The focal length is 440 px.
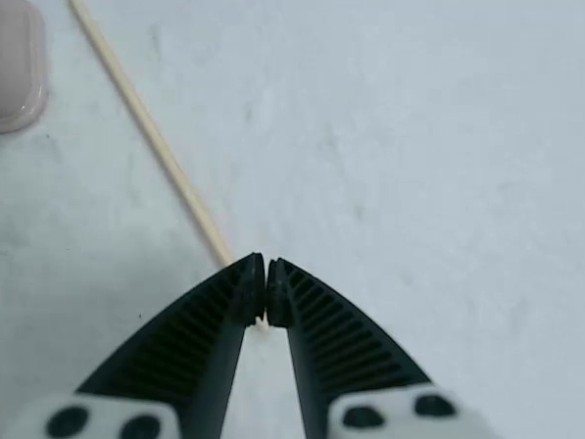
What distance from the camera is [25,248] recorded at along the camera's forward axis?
7.43 inches

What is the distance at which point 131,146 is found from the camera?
20.1 cm

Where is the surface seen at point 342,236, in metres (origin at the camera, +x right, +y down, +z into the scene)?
(0.022, 0.007, 0.195)

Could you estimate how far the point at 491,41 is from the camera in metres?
0.219

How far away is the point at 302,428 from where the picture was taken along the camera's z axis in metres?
0.177

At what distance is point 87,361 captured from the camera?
18.0 cm

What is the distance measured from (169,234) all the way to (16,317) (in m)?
0.070

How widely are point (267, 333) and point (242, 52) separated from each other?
132 millimetres

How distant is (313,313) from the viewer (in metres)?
0.108

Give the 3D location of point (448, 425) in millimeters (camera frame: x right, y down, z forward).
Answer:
(25, 33, 74)

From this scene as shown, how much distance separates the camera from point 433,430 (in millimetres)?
73

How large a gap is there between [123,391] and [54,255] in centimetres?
12.9

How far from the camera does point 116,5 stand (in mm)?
217

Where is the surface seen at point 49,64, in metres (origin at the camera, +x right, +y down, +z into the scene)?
(-0.115, -0.074, 0.207)

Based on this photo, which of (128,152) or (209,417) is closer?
(209,417)

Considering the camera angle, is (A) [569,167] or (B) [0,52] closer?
(B) [0,52]

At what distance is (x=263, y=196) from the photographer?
19.8 centimetres

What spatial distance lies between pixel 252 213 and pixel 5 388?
0.398 feet

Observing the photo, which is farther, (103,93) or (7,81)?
(103,93)

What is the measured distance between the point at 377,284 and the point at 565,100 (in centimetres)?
12.7

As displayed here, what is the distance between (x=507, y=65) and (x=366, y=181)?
92 millimetres

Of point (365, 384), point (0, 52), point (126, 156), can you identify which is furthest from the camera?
point (126, 156)

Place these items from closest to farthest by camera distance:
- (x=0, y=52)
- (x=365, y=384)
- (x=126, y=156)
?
(x=365, y=384) → (x=0, y=52) → (x=126, y=156)
